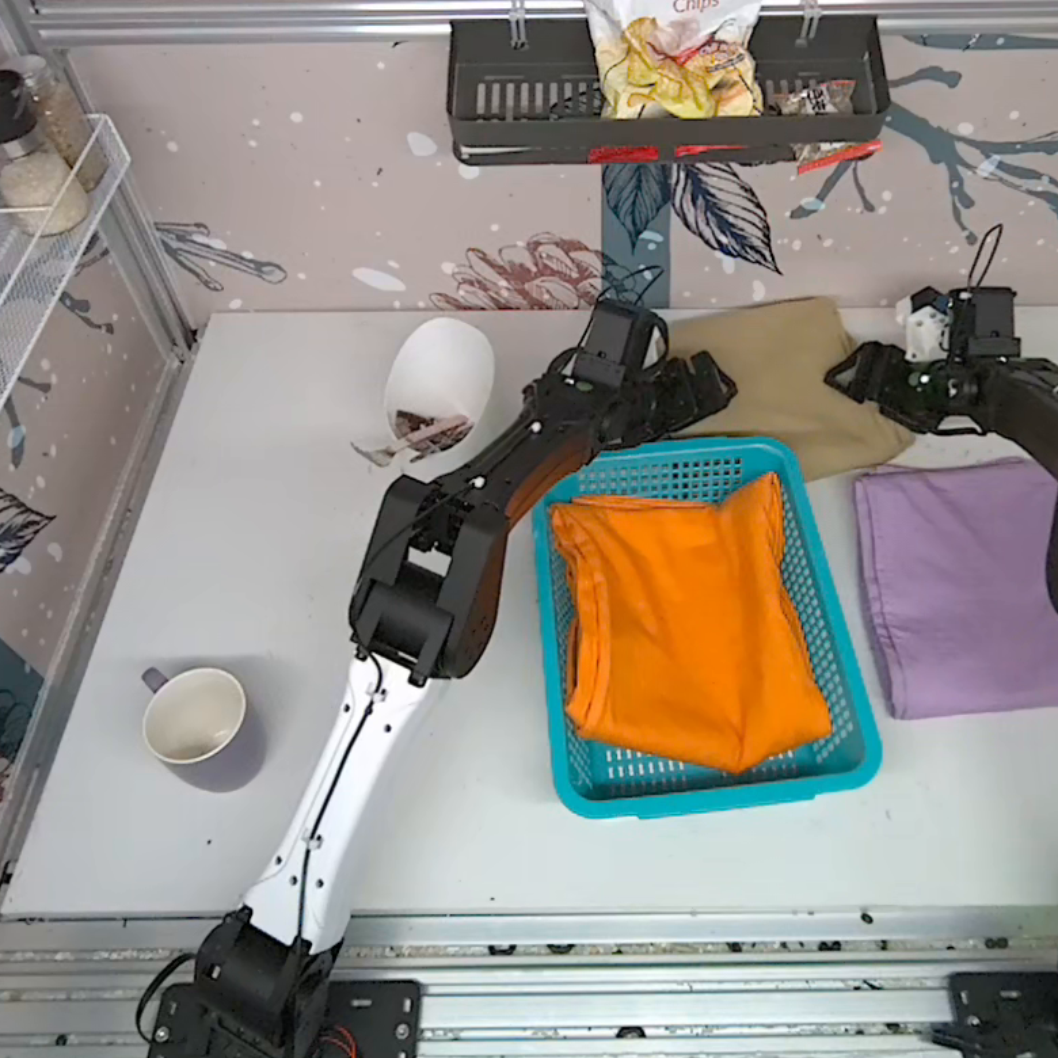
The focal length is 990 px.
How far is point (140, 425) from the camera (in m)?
1.205
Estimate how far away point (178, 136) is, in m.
1.085
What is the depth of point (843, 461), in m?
1.086
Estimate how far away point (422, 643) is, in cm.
69.6
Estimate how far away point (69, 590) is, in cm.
104.5
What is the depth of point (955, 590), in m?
0.968
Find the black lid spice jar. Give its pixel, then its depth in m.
(41, 197), 0.844 m
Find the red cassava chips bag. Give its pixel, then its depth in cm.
(673, 16), 85.4 cm
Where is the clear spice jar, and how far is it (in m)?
(67, 122), 0.871 m
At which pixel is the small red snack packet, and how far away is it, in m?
(859, 149), 0.918 m
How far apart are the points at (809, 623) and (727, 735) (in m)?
0.124
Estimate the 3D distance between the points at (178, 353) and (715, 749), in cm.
84.6
